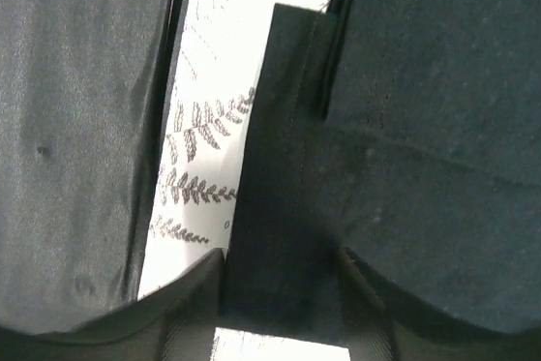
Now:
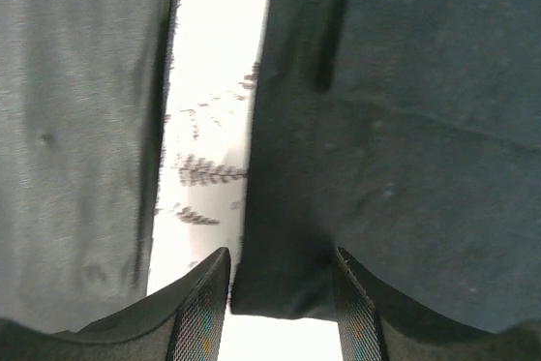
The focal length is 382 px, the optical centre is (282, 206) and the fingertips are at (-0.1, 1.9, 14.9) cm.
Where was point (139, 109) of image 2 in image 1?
[137, 127]
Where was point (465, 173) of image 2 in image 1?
[451, 203]
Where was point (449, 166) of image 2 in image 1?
[436, 196]
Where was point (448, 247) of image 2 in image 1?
[432, 273]
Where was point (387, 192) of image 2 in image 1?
[376, 217]
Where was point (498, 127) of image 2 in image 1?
[484, 160]
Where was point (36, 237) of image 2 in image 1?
[26, 247]
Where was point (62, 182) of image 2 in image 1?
[56, 194]
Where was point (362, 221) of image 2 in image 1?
[350, 244]
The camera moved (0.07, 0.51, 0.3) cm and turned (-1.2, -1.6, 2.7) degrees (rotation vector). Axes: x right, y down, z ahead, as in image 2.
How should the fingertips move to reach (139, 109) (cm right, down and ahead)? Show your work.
Match in image 1: (137, 127)
Lens distortion: small
Without the rotation = (137, 127) rotated by (1.2, 1.6, -2.7) degrees = (145, 126)
Shift in y = 126 − 109 = 17 px
Pixels from centre = 126 − 206 = -80 px
Depth = (focal length × move down − pixels from centre × move ahead) / shift = (382 × 0.51 − (-80) × 0.3) / 17 = (194.82 − (-24)) / 17 = 218.82 / 17 = 12.9 cm
Right of the camera = (x − centre x) × depth / focal length = (139 − 282) × 12.9 / 382 = -4.8 cm
Down from the camera = (y − centre y) × depth / focal length = (109 − 206) × 12.9 / 382 = -3.3 cm
From the fingertips = (right, down, depth) − fingertips = (-4.8, -3.3, 12.9) − (-0.1, 1.9, 14.9) = (-4.7, -5.2, -2.0) cm
Between the fingers? no
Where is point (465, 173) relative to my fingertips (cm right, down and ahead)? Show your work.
Match in image 1: (451, 203)
Lens distortion: small
Without the rotation = (451, 203) rotated by (1.2, 1.6, -2.7) degrees = (463, 187)
Shift in y = 187 − 173 = 14 px
Pixels from centre = 187 − 206 = -19 px
Depth = (focal length × move down − pixels from centre × move ahead) / shift = (382 × 0.51 − (-19) × 0.3) / 14 = (194.82 − (-5.7)) / 14 = 200.52 / 14 = 14.3 cm
Right of the camera = (x − centre x) × depth / focal length = (465 − 282) × 14.3 / 382 = 6.9 cm
Down from the camera = (y − centre y) × depth / focal length = (173 − 206) × 14.3 / 382 = -1.2 cm
From the fingertips = (right, down, depth) − fingertips = (6.9, -1.2, 14.3) − (-0.1, 1.9, 14.9) = (7.0, -3.1, -0.6) cm
Between the fingers? no
